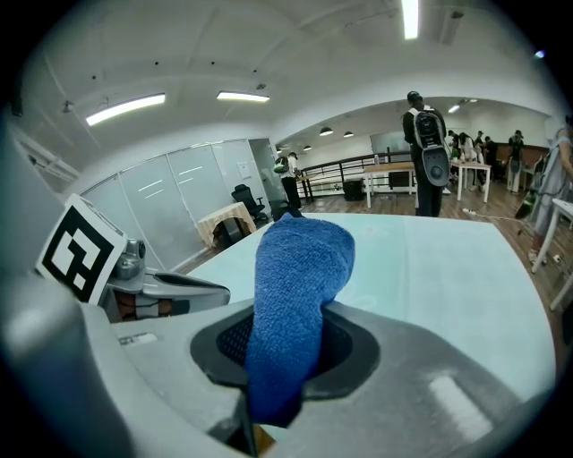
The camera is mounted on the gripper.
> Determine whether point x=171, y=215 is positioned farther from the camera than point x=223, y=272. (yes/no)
yes
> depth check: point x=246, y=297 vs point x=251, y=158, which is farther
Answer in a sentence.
Of point x=246, y=297 and point x=251, y=158, the one farther from the camera is point x=251, y=158.
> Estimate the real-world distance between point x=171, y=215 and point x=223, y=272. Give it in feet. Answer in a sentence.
From point x=171, y=215 to point x=223, y=272 it is 9.2 ft.
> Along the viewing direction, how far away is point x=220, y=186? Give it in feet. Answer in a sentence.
The photo places point x=220, y=186 at a depth of 9.7 ft.
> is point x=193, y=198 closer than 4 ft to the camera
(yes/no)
no
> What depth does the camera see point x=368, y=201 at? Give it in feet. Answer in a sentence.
The distance between the lens and point x=368, y=201 is 7.6 ft.
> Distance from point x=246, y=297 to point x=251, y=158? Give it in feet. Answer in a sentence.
The straight-line distance between point x=251, y=158 and point x=246, y=297 is 12.9 ft.
